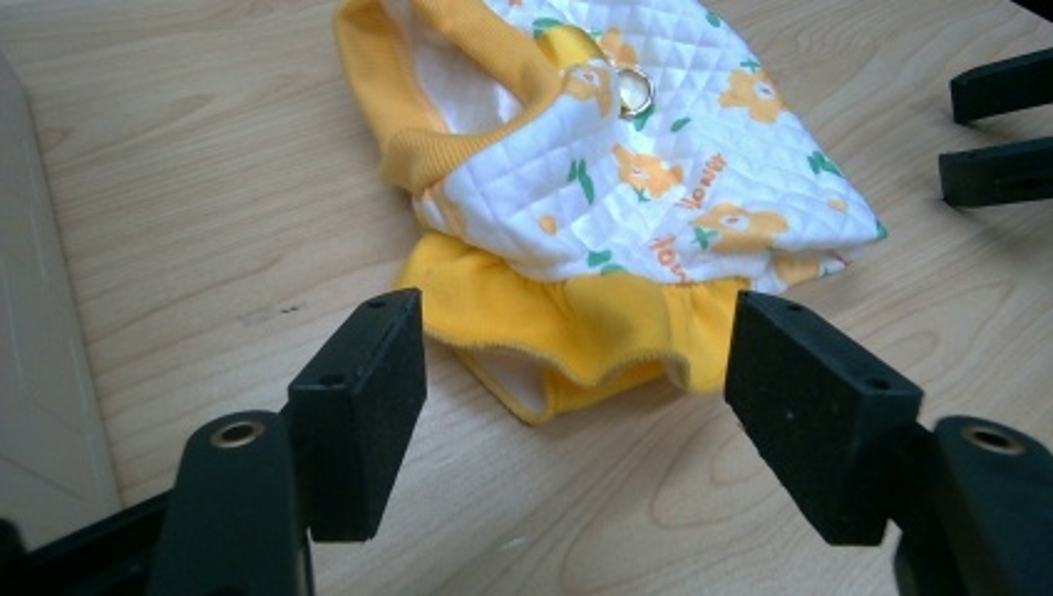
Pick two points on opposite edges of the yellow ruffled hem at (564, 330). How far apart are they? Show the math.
True size ≈ 3.8 cm
Opposite edges: (552, 416), (573, 278)
Apparent size = √((573 - 552)² + (416 - 278)²) = 140 px
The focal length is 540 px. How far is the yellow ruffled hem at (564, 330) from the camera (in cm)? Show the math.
Distance from the camera = focal length × true size / apparent size = 540 × 3.8 / 140 = 14.7 cm
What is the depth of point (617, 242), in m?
0.164
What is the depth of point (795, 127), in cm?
19.8
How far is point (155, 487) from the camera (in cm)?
13.5
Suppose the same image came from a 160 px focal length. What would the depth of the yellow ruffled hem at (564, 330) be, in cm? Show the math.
Distance from the camera = focal length × true size / apparent size = 160 × 3.8 / 140 = 4.3 cm
